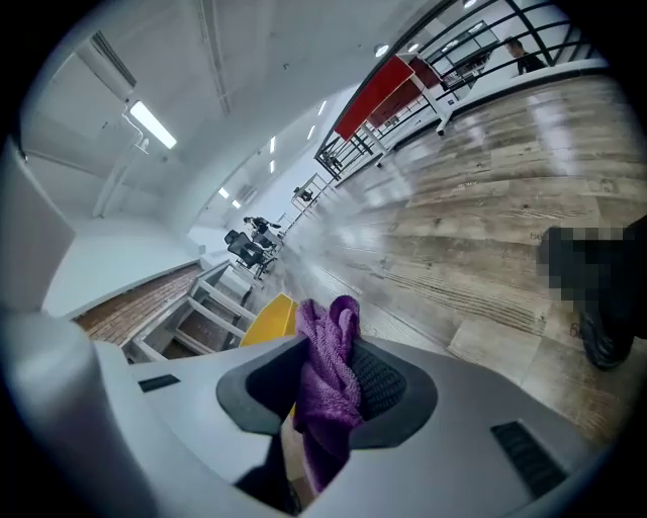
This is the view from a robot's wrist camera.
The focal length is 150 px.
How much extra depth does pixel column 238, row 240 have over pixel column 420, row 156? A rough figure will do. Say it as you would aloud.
One hundred seventy-eight centimetres
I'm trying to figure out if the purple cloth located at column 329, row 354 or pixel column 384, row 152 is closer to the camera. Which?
The purple cloth located at column 329, row 354
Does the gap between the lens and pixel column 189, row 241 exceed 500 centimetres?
No
